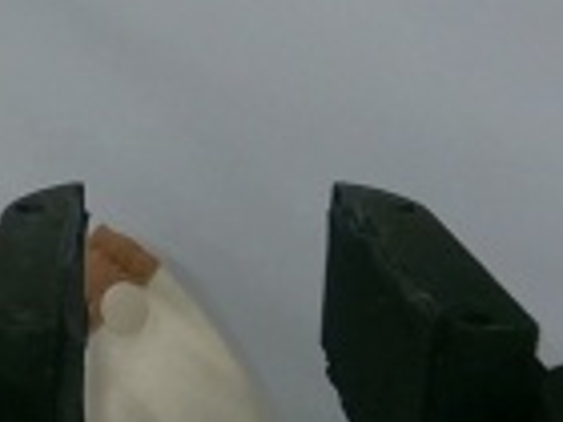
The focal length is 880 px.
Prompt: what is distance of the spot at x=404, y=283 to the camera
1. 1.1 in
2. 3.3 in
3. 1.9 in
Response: 2.

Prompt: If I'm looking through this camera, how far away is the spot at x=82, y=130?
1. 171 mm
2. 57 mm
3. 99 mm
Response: 1.

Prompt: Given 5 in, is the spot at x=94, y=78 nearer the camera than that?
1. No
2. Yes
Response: 1.

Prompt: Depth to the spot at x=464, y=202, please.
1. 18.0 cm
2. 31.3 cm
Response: 1.

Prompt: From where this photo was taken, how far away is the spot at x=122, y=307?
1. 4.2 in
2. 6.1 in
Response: 2.

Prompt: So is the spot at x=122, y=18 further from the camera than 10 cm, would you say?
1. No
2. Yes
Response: 2.

